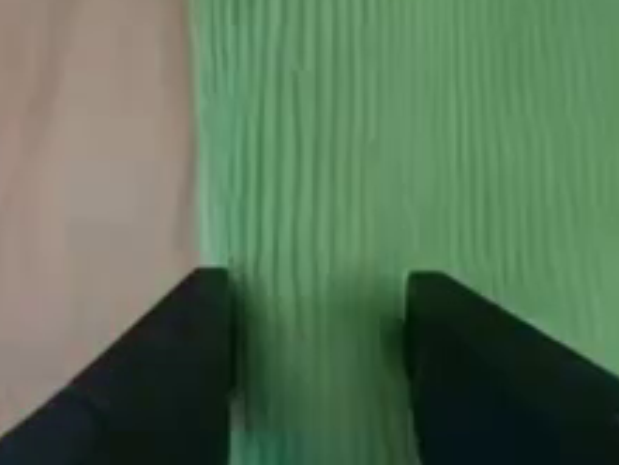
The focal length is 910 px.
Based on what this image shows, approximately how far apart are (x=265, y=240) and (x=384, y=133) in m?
0.02

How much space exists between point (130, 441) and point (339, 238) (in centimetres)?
6.1

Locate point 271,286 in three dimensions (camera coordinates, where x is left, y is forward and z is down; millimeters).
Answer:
(5, 120, 7)

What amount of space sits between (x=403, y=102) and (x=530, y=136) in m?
0.02

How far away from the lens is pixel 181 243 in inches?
4.80

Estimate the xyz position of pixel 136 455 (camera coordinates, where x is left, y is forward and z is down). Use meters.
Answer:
(0.012, 0.065, 0.016)

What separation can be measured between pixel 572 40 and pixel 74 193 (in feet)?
0.25

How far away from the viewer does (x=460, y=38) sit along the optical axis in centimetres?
13.4

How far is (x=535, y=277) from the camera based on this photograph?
5.03 inches

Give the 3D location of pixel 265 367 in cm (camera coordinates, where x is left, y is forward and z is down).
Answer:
(0.6, 11.7, 1.7)

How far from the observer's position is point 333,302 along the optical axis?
0.12 meters

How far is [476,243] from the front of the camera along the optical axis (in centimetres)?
12.7

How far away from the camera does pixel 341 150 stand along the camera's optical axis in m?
0.13

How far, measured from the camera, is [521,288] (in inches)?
4.99

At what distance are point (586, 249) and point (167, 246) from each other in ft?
0.19

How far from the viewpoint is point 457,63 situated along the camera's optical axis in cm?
13.3

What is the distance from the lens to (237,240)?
4.76 inches
